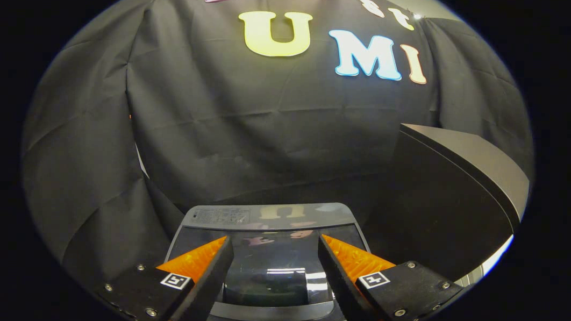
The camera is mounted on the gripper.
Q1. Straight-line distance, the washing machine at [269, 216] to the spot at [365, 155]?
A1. 64.9 cm

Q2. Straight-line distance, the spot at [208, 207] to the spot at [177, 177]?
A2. 36.3 cm

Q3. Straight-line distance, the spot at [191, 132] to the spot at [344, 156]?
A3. 67.6 cm

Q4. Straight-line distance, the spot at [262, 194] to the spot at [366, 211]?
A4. 63.7 cm

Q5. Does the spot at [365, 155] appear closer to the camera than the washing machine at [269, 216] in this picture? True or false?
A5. False

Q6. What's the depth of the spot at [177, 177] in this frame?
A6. 62.2 cm

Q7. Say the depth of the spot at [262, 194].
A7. 78.1 cm

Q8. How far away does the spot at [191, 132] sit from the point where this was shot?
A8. 59.5 cm

